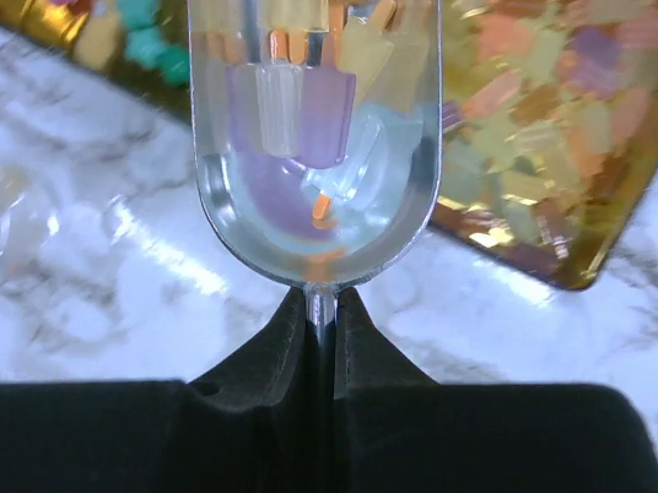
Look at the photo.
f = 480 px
Q: 60 cm: is the spot at [1, 263] farther than that from the camera?
A: No
Q: How far does the spot at [425, 209] lie from the point of view of this shot?
A: Approximately 11.3 cm
Q: does the spot at [510, 258] sit further than 13 cm away from the lens
A: Yes
Q: What depth would a depth sensor at the camera report for the spot at [81, 42]?
A: Approximately 28.0 cm
